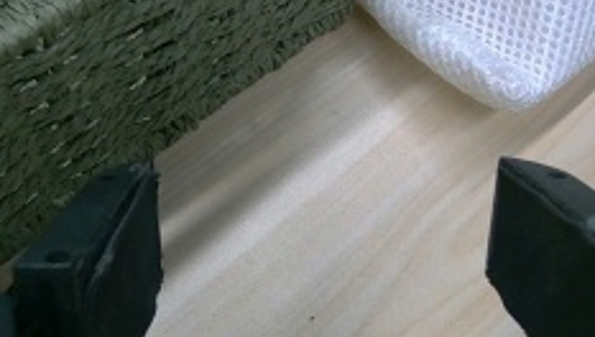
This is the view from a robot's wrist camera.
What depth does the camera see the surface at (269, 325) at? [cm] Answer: 16.1cm.
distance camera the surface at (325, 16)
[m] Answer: 0.207m.
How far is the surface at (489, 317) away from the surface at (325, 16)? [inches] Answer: 4.7in.
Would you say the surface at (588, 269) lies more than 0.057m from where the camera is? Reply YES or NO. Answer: YES.
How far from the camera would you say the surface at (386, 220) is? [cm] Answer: 18.1cm.
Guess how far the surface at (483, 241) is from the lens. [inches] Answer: 7.2in.
